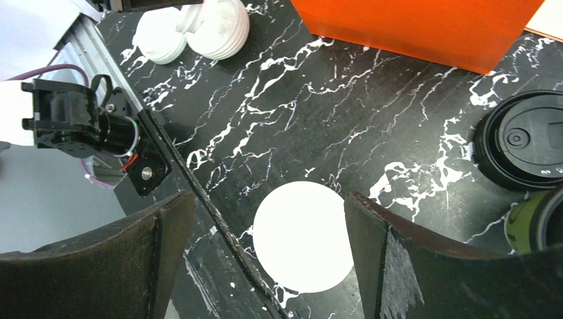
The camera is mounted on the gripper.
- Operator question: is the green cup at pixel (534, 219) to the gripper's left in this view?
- nope
